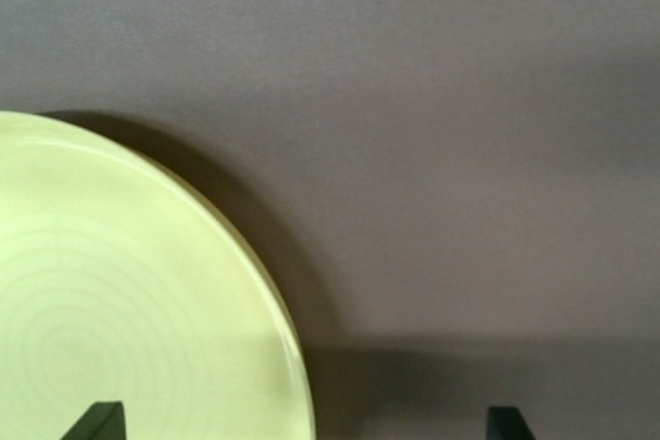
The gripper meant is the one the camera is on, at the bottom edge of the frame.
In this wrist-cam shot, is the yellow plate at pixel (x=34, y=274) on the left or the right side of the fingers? The answer is left.
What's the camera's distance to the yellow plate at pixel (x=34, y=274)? Around 20.0 cm.
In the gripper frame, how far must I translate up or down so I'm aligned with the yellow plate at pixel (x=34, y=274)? Jog 3.0 cm up.
